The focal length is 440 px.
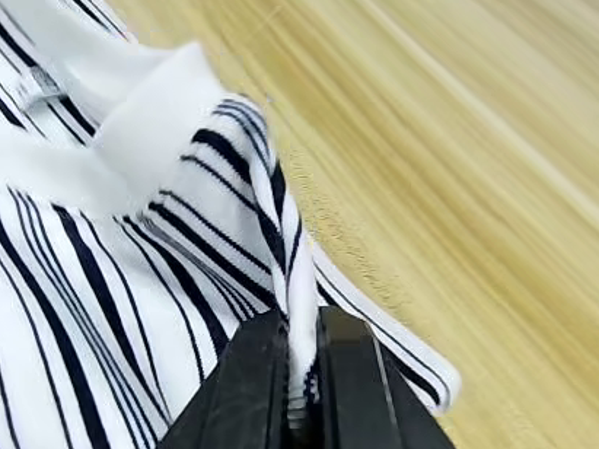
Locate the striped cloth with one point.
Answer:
[242, 193]

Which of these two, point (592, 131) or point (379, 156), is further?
point (592, 131)

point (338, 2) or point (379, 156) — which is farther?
point (338, 2)

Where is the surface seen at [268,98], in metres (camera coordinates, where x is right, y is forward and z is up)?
(-0.015, 0.234, 0.062)

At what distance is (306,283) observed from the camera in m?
0.096

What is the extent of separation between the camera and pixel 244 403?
6.2cm

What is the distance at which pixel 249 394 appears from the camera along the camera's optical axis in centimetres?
6.3

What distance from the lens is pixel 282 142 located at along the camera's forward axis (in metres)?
0.212

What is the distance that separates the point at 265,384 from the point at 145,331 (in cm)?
6.9

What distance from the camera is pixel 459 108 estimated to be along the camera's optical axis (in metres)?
0.283

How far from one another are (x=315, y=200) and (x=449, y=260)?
62mm

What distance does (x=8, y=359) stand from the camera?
4.44 inches

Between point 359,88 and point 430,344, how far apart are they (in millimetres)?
166

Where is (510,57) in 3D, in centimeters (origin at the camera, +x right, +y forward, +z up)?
(16.3, 35.9, 12.7)

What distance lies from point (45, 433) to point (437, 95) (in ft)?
0.877

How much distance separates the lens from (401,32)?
0.333 metres

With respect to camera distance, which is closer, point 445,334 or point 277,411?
point 277,411

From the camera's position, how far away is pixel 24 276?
13.0cm
